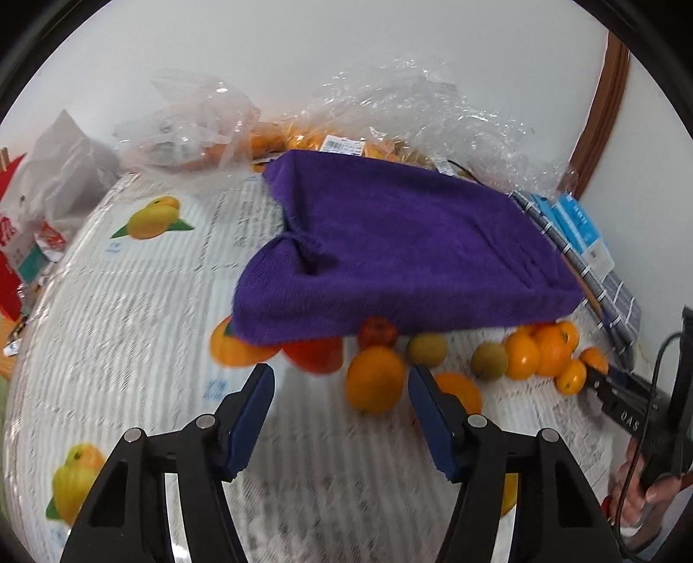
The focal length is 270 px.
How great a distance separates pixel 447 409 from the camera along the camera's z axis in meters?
0.076

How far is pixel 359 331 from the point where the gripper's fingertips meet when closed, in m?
0.041

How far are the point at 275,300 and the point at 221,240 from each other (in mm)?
101

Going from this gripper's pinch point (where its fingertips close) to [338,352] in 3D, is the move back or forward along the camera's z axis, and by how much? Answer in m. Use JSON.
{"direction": "forward", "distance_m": 0.030}

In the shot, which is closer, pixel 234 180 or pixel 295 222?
pixel 295 222

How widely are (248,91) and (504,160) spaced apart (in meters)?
0.486

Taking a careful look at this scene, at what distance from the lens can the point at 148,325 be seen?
142mm

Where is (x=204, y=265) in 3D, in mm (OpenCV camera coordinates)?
(-104, -26, 182)

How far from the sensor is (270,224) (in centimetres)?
22.6

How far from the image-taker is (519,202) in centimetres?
32.0

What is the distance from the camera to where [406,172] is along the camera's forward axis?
0.299m

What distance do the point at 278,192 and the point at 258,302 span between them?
0.107 m

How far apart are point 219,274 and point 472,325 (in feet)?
0.633

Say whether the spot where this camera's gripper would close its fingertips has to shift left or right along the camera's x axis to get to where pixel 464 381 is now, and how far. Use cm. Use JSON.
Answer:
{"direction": "right", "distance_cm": 6.8}

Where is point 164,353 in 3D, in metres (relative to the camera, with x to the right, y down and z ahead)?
(-0.108, 0.032, 0.134)

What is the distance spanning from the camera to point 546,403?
159 millimetres

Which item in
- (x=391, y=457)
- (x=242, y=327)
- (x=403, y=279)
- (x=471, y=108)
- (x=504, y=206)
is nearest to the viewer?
(x=391, y=457)

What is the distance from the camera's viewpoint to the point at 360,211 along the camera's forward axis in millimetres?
258

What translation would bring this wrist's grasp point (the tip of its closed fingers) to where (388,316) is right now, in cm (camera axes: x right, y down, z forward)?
(2.9, -2.4, 3.3)

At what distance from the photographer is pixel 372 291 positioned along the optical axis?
0.488 ft

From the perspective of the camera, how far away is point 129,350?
0.127m

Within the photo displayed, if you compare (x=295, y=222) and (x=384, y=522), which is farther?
(x=295, y=222)

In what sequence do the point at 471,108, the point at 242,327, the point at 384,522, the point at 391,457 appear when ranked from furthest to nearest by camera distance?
the point at 471,108
the point at 242,327
the point at 391,457
the point at 384,522

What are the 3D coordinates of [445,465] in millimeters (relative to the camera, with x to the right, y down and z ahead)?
(30, 48, 62)

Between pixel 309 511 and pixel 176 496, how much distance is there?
68 millimetres

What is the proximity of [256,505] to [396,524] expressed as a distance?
0.233ft
